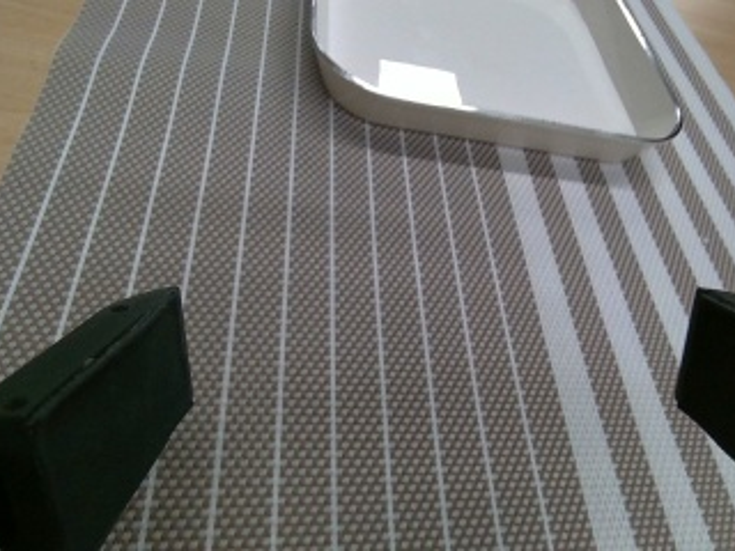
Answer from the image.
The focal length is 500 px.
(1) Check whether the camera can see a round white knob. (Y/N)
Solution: N
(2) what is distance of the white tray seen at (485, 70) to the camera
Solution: 213 millimetres
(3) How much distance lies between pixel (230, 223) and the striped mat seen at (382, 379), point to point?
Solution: 62 millimetres
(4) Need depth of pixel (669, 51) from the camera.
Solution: 264 millimetres
